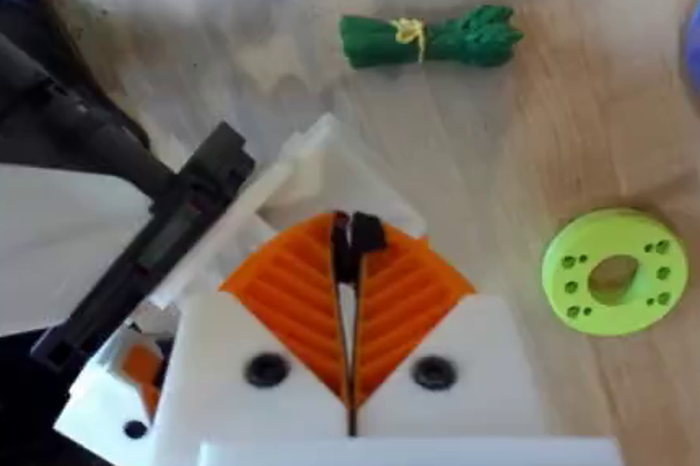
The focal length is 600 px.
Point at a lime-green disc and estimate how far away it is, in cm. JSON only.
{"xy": [614, 235], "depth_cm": 38.2}
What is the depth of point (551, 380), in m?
0.451
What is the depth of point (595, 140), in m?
0.380
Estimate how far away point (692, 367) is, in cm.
44.2
